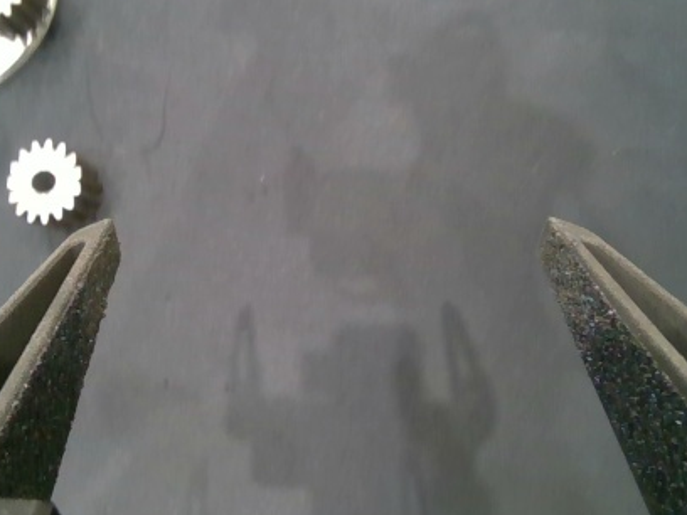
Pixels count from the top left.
distant one of the spot at pixel (96, 318), the gear at (46, 179): The gear at (46, 179).
distance from the gear at (46, 179) to the spot at pixel (96, 318): 204 mm.
the spot at pixel (519, 108) depth from viewpoint: 293 mm.
